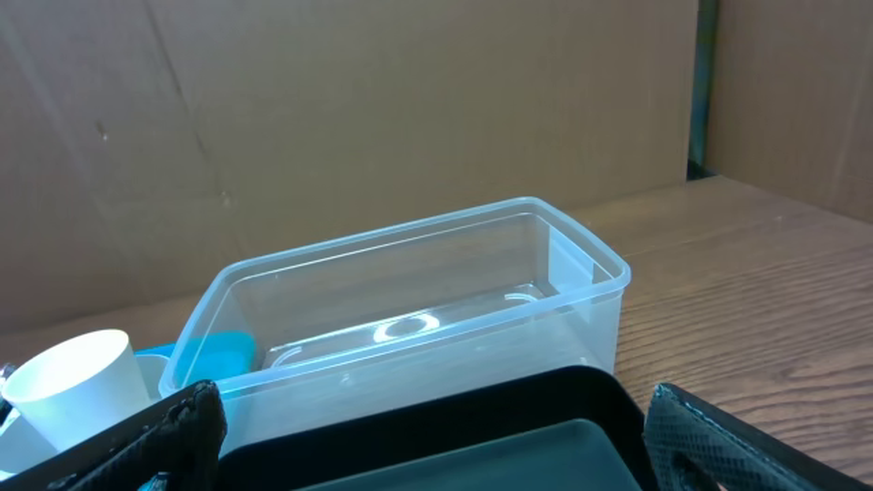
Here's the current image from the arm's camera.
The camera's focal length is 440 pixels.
The distance from the fingertips to the white cup located at [74, 390] is 31 centimetres.
